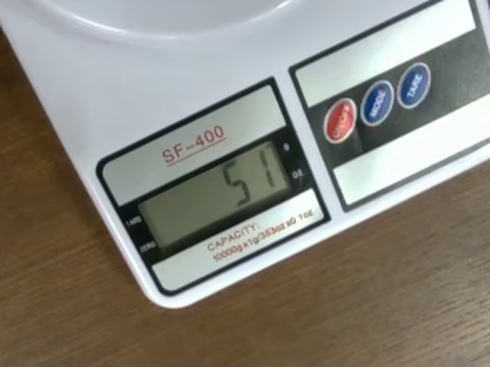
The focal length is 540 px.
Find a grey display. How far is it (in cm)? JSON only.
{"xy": [241, 181], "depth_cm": 19.0}
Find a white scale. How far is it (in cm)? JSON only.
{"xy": [271, 82], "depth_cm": 18.1}
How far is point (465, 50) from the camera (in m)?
0.187
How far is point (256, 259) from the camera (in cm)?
19.8
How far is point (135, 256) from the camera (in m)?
0.192
